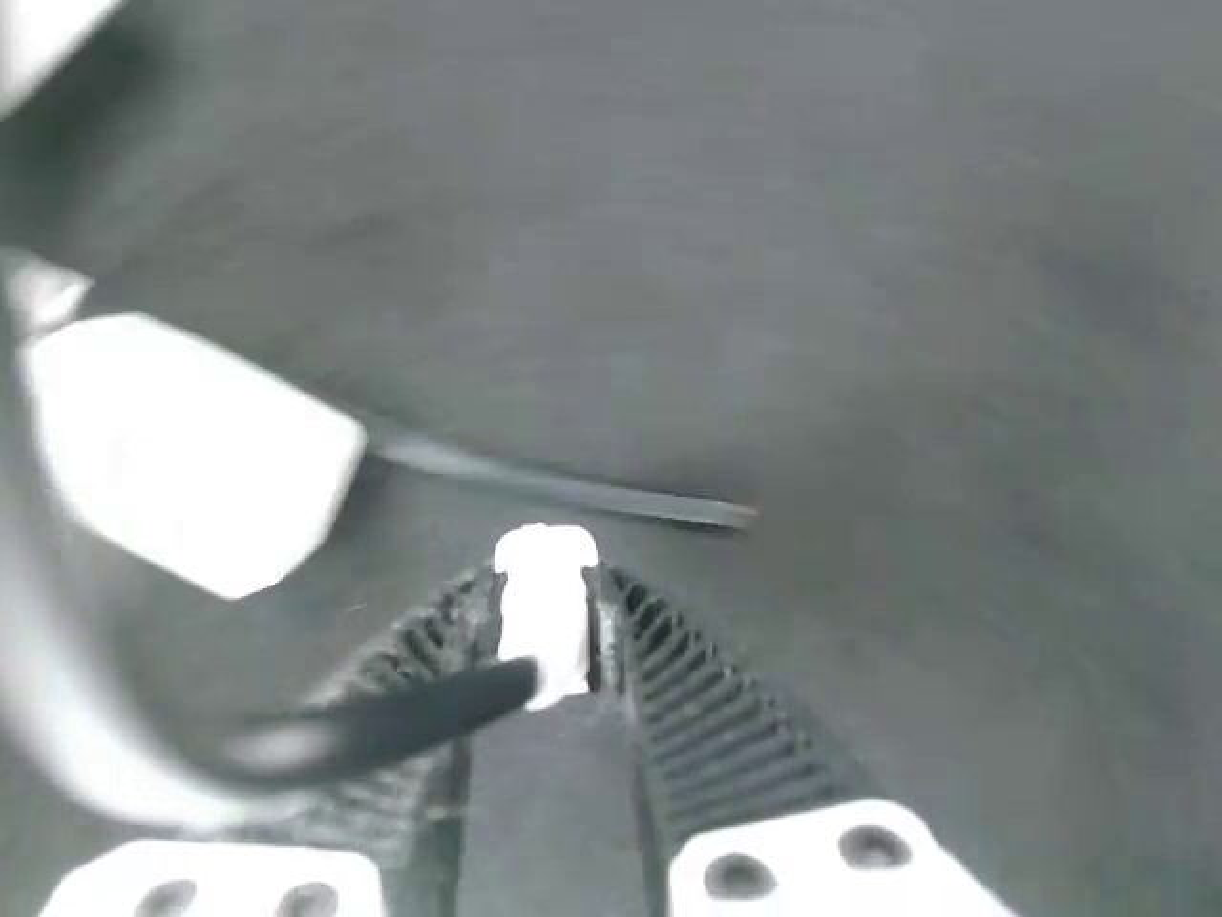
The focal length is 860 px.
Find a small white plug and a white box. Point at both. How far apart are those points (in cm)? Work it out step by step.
Small white plug: pixel (543, 564), depth ≈ 12.5 cm
White box: pixel (180, 449), depth ≈ 14.2 cm
Offset in the image plane ≈ 6.3 cm
Depth offset = 14.2 - 12.5 = 1.7 cm
Total distance = √(offset in the image plane² + depth offset²) = √(6.3² + 1.7²) = 6.5 cm
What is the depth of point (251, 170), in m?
0.162
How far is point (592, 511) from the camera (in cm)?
17.3
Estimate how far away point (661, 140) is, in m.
0.170
